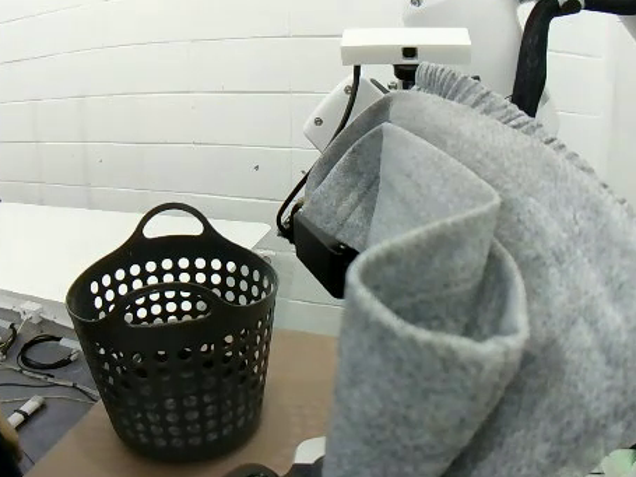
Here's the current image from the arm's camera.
- The spot at pixel 34,362 or the spot at pixel 329,2, farther from camera?
- the spot at pixel 34,362
- what is distance of the spot at pixel 550,48 to the camera
- around 1.59m
- I'd like the distance from the camera to the spot at pixel 88,4.
- around 1.80m
- Tell me how far into the scene the spot at pixel 551,38 sits, measured from the camera.
- around 1.58m
